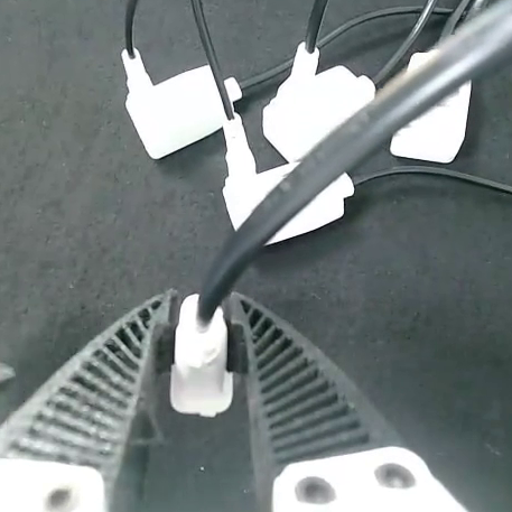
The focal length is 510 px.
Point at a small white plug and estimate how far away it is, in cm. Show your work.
Location: (201, 379)
Endpoints: (175, 355), (226, 355)
Size in the image = 226 − 175 = 51 px
Real size ≈ 1.2 cm
Distance = focal length × real size ÷ size in the image = 510 × 1.2 ÷ 51 = 12.0 cm
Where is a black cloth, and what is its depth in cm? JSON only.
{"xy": [447, 294], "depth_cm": 21.4}
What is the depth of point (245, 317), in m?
0.117
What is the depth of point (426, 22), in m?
0.268
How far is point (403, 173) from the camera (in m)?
0.236
